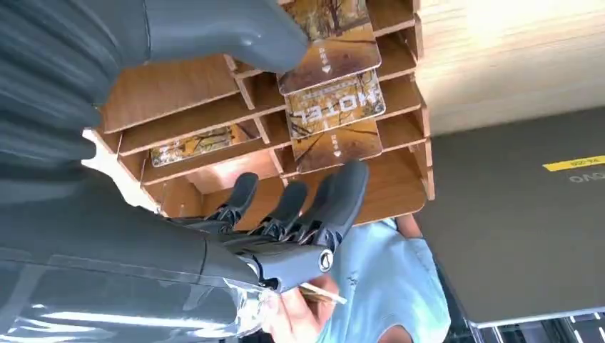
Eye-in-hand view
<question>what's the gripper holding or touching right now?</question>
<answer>its dark fingers are at the hotel cards in the wooden rack, but it's not clear if it has a grip on one.</answer>
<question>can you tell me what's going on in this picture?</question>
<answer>a dark robot hand is reaching over a wooden rack with hotel cards in its slots, with a person in a light blue shirt and a dark panel with a yellow sticker nearby.</answer>
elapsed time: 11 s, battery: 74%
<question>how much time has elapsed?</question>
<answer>11 s</answer>
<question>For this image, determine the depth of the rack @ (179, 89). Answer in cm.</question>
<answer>18.5 cm</answer>
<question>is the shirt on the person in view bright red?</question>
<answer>no, it's light blue</answer>
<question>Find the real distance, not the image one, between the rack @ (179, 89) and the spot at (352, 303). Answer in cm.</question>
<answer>66.6 cm</answer>
